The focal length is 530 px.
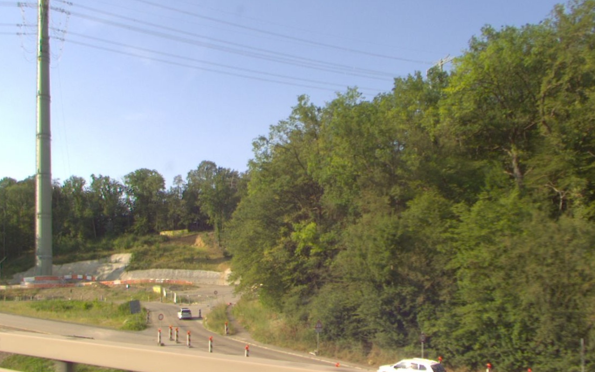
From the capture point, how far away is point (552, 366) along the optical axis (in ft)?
100.0

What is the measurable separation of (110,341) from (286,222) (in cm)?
2128

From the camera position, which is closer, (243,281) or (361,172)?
(361,172)

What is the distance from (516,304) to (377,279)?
9741mm

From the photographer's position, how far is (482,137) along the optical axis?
74088 millimetres

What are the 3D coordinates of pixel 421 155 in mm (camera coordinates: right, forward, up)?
(11539, 50154, 2672)

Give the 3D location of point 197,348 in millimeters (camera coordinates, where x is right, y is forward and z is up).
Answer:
(-9260, 47413, -14347)

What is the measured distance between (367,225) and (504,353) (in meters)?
15.6

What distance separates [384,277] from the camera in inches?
1491

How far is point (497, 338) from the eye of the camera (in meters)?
32.8

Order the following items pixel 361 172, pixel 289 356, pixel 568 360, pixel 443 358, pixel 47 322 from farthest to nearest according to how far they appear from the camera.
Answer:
pixel 47 322 > pixel 361 172 > pixel 289 356 > pixel 443 358 > pixel 568 360

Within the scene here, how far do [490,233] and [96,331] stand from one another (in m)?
44.4

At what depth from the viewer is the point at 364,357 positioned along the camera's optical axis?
41.0 m

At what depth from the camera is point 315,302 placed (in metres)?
45.7

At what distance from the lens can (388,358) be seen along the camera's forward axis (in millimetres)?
39676

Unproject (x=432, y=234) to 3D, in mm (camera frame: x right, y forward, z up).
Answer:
(10029, 39511, -3488)

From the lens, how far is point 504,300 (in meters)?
31.9

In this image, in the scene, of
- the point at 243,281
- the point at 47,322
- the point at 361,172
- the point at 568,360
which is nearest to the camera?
the point at 568,360

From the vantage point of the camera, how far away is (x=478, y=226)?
36.1 m

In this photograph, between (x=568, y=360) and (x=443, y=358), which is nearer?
(x=568, y=360)

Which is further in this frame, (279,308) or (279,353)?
(279,308)

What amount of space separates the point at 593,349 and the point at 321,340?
22.9 meters

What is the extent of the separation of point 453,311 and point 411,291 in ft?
10.3
